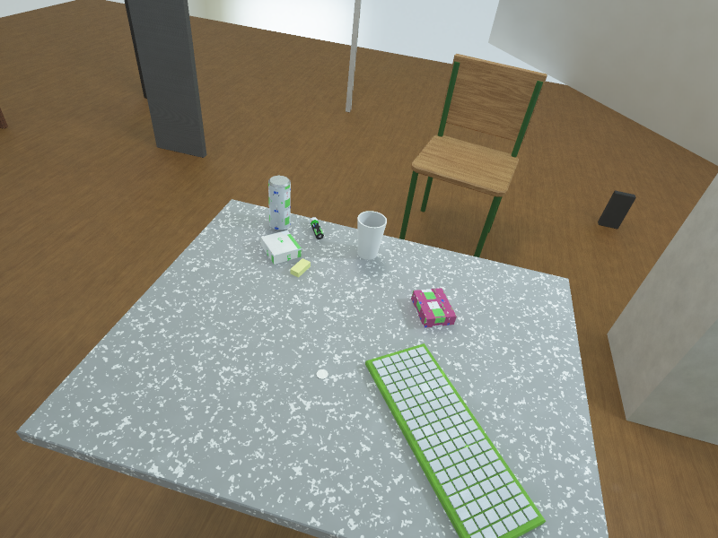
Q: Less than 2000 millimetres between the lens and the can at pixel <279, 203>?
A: yep
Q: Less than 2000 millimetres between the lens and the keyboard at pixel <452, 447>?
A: yep
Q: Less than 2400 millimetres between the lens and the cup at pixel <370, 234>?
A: yep
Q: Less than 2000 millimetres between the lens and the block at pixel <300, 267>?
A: yep
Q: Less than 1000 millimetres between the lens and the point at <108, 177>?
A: nope
